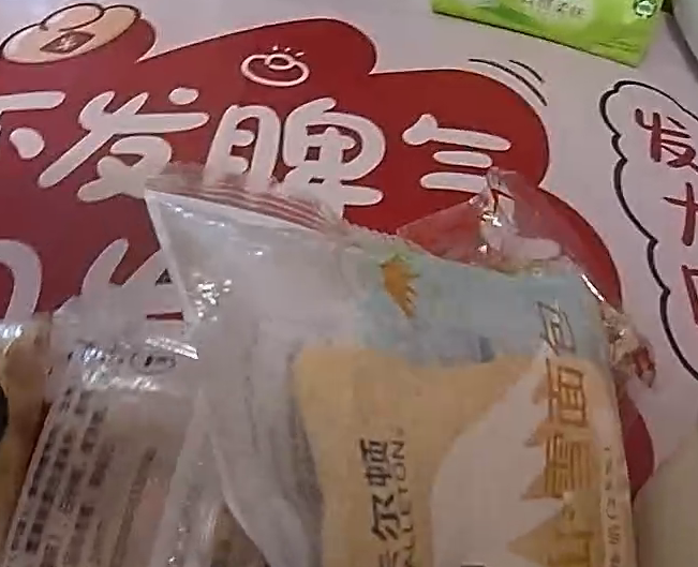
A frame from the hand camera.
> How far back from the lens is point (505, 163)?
0.279 m
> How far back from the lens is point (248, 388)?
0.108 m
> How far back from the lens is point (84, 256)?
0.224 m
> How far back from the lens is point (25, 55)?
0.307 m
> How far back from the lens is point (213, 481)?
0.133 m
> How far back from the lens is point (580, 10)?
0.334 m
